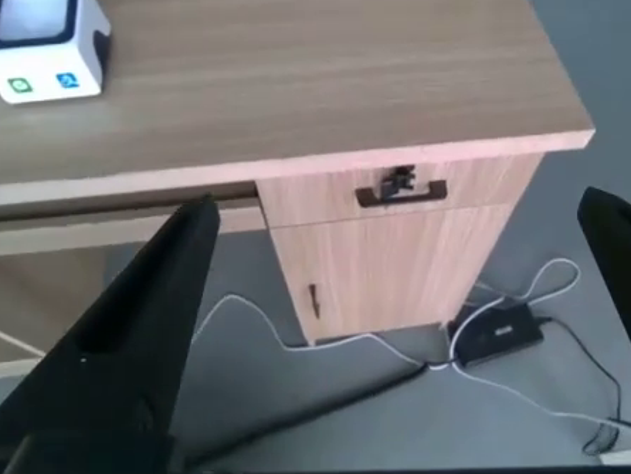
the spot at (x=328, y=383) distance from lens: 40.7 in
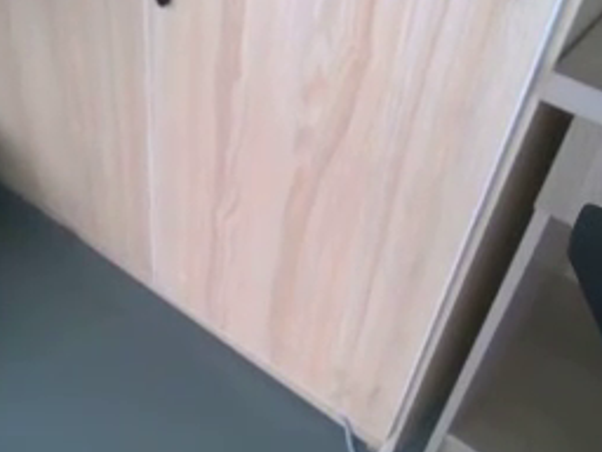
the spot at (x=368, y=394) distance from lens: 39.9 in
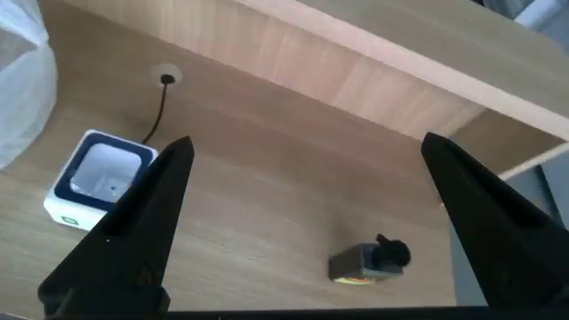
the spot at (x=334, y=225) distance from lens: 18.1 in
